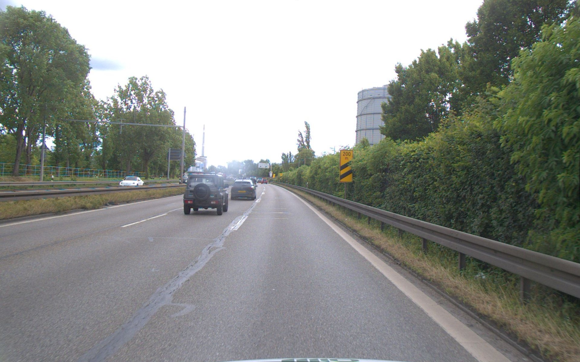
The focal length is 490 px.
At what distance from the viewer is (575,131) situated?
567 cm

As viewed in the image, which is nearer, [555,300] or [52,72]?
[555,300]

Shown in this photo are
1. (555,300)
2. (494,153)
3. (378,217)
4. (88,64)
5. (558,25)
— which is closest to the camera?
(558,25)

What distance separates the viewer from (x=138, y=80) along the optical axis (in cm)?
7912

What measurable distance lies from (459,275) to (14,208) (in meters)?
14.8

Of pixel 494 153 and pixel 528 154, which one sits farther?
pixel 494 153

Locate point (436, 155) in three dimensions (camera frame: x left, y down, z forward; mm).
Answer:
(-3207, -477, 10996)

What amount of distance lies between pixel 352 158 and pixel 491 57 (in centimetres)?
827

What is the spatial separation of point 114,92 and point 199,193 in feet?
214

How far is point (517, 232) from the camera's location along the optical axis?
23.8ft

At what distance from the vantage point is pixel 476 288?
656cm

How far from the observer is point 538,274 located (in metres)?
5.32

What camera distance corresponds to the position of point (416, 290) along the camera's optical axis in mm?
6989

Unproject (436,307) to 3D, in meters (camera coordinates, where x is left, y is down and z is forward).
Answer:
(-1.76, 1.54, 6.06)

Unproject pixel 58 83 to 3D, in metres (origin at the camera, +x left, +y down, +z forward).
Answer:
(20.81, -7.93, 42.90)

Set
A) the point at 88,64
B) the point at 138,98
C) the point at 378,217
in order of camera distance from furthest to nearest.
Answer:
the point at 138,98, the point at 88,64, the point at 378,217

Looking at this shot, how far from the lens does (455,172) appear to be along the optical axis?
33.1 feet

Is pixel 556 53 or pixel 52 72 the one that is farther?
pixel 52 72

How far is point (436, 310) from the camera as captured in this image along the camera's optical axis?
6038 mm

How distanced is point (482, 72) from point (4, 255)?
16.5 m

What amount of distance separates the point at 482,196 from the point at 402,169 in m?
6.01

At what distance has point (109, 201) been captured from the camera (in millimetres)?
25352

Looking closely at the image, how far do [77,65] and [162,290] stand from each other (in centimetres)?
4412
